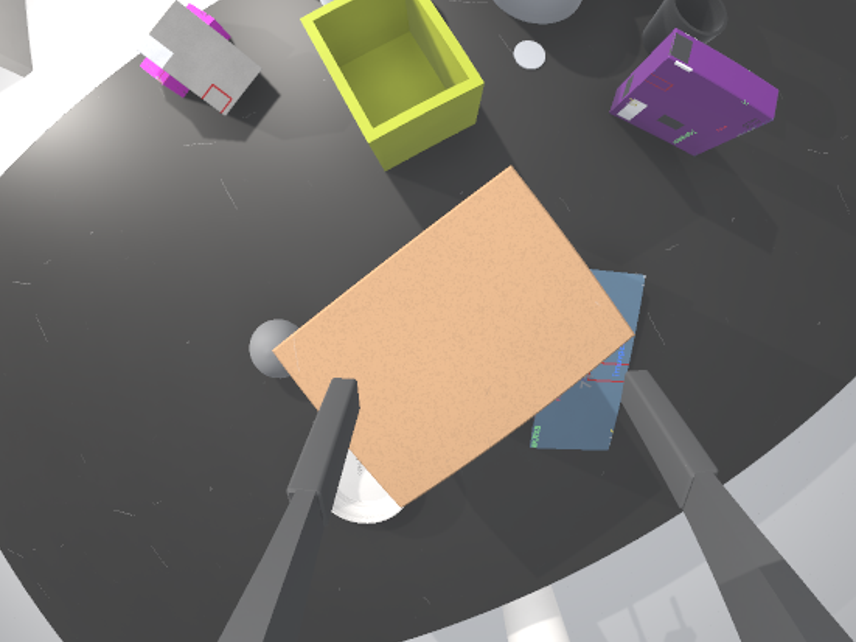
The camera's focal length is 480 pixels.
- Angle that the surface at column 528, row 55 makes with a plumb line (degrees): 90
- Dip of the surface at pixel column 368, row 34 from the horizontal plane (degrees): 90
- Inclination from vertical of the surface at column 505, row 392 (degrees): 90
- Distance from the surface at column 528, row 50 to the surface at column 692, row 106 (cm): 13.7
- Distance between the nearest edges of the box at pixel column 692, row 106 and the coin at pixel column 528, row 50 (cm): 6.3
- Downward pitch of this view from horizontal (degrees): 84
